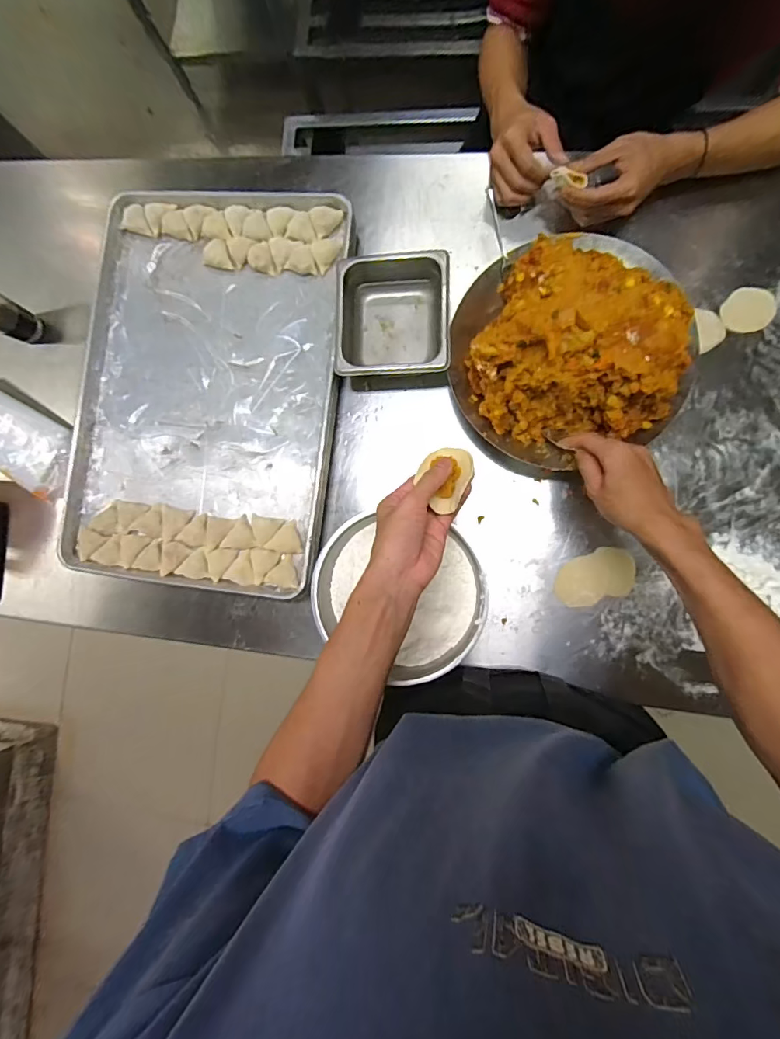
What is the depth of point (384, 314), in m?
0.618
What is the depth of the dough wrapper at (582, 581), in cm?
62.5
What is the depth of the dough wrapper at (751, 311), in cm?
62.5
